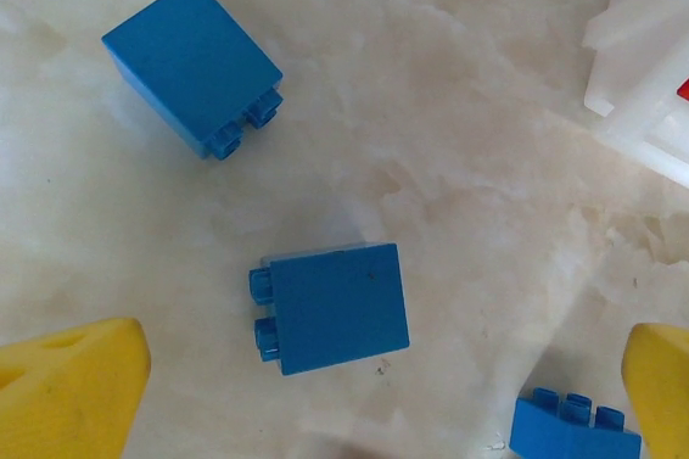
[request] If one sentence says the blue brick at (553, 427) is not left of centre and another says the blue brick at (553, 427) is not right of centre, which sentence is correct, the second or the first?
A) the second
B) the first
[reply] B
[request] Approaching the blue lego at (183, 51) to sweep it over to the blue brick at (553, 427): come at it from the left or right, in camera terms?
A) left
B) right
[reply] A
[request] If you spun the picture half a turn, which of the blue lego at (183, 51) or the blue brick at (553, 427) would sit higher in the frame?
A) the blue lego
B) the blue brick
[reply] B
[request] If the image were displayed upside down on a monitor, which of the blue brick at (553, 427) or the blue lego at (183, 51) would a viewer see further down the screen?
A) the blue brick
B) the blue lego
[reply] B
